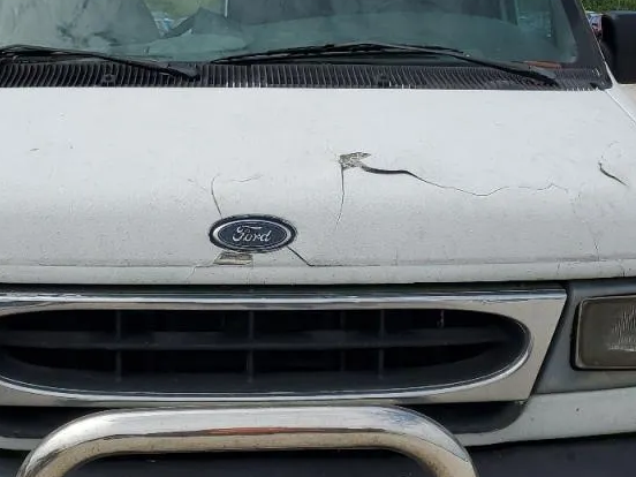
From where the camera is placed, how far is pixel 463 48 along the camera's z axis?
345 cm

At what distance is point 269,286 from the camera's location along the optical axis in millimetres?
2516

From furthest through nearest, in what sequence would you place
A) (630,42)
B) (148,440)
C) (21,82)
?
(630,42)
(21,82)
(148,440)

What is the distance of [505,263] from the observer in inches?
102

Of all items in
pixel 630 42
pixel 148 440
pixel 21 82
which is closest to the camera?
pixel 148 440

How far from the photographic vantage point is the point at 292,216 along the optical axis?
2555mm

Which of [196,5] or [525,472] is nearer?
[525,472]

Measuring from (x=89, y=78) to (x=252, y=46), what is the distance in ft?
1.60

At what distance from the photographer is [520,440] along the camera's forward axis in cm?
272

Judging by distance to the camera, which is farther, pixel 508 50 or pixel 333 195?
pixel 508 50

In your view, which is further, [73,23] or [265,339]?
[73,23]

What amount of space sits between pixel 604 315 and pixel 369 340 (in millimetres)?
530

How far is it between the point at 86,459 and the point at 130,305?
1.19 ft

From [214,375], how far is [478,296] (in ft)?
1.96

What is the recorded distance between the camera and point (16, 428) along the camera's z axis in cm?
260

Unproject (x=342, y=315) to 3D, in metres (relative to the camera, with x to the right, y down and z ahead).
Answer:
(0.05, 0.17, 2.61)

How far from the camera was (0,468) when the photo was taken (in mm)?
2575

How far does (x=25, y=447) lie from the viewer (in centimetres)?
259

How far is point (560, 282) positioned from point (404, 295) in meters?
0.36

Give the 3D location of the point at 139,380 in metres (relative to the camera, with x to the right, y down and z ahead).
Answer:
(-0.39, 0.31, 2.59)

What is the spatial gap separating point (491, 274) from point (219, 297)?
0.59m

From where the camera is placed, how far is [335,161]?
2719mm

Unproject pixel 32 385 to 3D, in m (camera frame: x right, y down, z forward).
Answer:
(-0.62, 0.32, 2.57)
